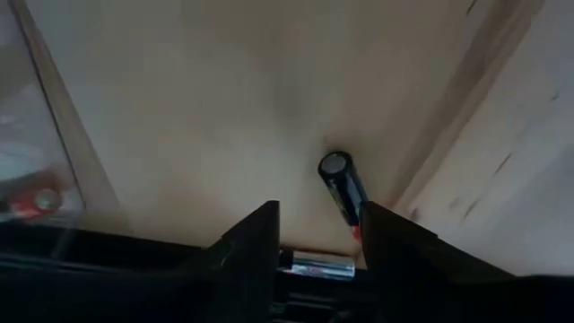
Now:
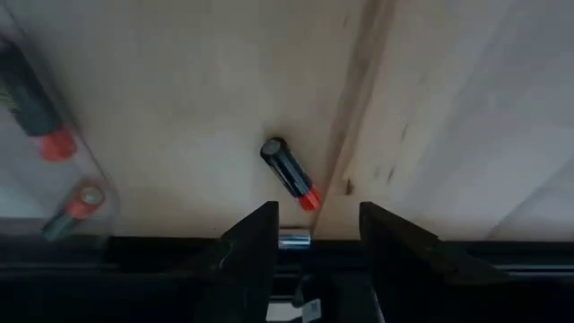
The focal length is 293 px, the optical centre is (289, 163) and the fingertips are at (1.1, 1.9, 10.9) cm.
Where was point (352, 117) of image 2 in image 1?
[443, 135]
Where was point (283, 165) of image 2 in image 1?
[345, 189]
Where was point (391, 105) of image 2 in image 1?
[498, 125]
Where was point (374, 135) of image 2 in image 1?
[464, 161]
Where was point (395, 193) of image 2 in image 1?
[468, 229]
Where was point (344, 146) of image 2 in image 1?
[421, 170]
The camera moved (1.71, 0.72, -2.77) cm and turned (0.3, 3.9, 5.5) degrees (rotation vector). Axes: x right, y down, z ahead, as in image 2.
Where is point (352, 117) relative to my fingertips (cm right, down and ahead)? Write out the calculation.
Same point in image 1: (443, 135)
Lens distortion: small
Without the rotation = (443, 135) rotated by (-0.3, -3.9, -5.5) degrees = (415, 124)
Disparity in x = 415 − 352 = 63 px
Pixels from centre = 415 − 289 = 126 px
Depth = (focal length × move right − pixels from centre × move ahead) ÷ disparity = (293 × 1.71 − 126 × (-2.77)) ÷ 63 = (501.03 − (-349.02)) ÷ 63 = 850.05 ÷ 63 = 13.5 cm
Right of the camera = (x − centre x) × depth ÷ focal length = (352 − 289) × 13.5 ÷ 293 = 2.9 cm
Down from the camera = (y − centre y) × depth ÷ focal length = (117 − 163) × 13.5 ÷ 293 = -2.1 cm
From the fingertips = (right, down, depth) − fingertips = (2.9, -2.1, 13.5) − (1.1, 1.9, 10.9) = (1.8, -4.0, 2.6) cm
Between the fingers? no
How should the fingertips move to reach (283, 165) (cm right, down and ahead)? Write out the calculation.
Same point in image 1: (345, 189)
Lens distortion: small
Without the rotation = (345, 189) rotated by (-0.3, -3.9, -5.5) degrees = (327, 186)
Disparity in x = 327 − 283 = 44 px
Pixels from centre = 327 − 289 = 38 px
Depth = (focal length × move right − pixels from centre × move ahead) ÷ disparity = (293 × 1.71 − 38 × (-2.77)) ÷ 44 = (501.03 − (-105.26)) ÷ 44 = 606.29 ÷ 44 = 13.8 cm
Right of the camera = (x − centre x) × depth ÷ focal length = (283 − 289) × 13.8 ÷ 293 = -0.3 cm
Down from the camera = (y − centre y) × depth ÷ focal length = (165 − 163) × 13.8 ÷ 293 = 0.1 cm
From the fingertips = (right, down, depth) − fingertips = (-0.3, 0.1, 13.8) − (1.1, 1.9, 10.9) = (-1.4, -1.8, 2.9) cm
Between the fingers? no
